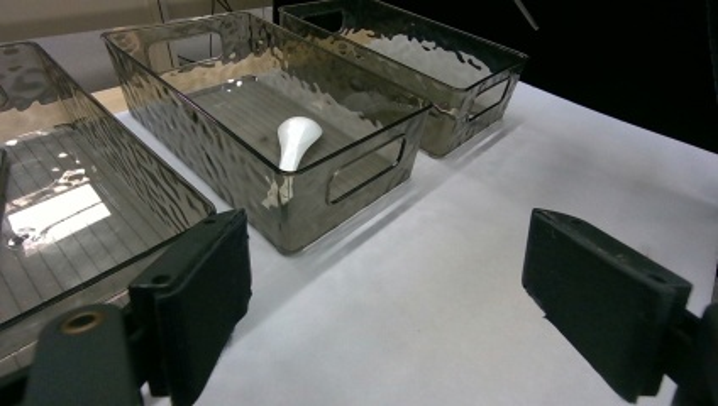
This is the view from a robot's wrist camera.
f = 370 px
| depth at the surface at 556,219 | 3 in |
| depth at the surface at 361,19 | 21 in |
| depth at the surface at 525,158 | 16 in |
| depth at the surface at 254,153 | 9 in |
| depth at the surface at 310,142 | 14 in |
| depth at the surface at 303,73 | 15 in |
